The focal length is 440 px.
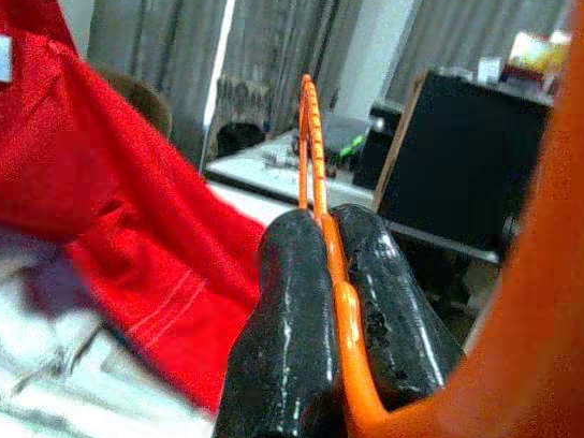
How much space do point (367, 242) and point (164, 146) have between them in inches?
11.38

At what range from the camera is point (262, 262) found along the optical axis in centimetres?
8.2

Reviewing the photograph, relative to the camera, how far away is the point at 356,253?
0.244ft

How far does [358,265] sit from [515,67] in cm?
101.2

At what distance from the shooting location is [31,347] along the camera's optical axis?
30.5 cm

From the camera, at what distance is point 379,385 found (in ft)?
0.186

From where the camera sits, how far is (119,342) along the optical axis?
328 mm

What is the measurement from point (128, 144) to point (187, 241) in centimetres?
8.3

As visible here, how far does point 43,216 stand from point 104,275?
0.178 ft

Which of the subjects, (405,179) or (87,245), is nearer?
(87,245)

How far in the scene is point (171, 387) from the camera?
1.001 feet

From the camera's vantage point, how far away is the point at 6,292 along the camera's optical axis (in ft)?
1.119

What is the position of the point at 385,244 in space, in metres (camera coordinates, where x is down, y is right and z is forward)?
(0.005, 0.017, 0.077)

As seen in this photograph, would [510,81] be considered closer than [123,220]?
No

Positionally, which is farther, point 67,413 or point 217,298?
point 217,298

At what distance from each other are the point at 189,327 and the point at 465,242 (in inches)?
29.69

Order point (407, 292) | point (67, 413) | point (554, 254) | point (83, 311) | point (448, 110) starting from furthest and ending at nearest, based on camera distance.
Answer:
point (448, 110) > point (83, 311) > point (67, 413) > point (407, 292) > point (554, 254)

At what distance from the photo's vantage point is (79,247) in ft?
0.951

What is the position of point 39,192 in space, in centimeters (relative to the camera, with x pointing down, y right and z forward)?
(-1.6, -15.8, 26.9)

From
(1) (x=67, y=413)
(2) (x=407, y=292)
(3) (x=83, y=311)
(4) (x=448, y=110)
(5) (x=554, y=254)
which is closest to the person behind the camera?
(5) (x=554, y=254)

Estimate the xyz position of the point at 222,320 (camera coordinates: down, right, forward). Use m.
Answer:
(0.079, -0.054, 0.336)

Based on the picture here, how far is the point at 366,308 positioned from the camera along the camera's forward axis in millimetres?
64

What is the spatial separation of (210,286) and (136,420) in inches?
4.24
